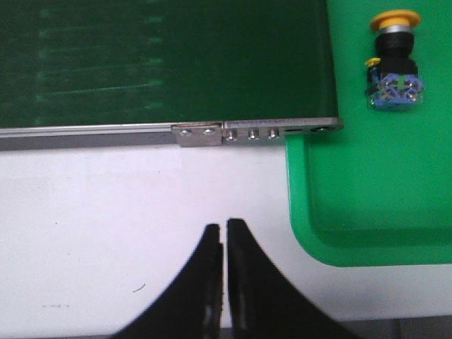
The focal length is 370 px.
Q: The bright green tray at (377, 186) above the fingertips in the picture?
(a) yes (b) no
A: a
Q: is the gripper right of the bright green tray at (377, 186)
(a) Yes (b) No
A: b
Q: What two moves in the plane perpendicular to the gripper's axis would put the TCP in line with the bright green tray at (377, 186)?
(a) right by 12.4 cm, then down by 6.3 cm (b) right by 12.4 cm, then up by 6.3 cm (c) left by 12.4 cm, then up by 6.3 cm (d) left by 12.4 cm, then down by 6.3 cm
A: a
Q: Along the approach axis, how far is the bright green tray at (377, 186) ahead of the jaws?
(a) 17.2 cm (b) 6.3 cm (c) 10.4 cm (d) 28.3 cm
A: a
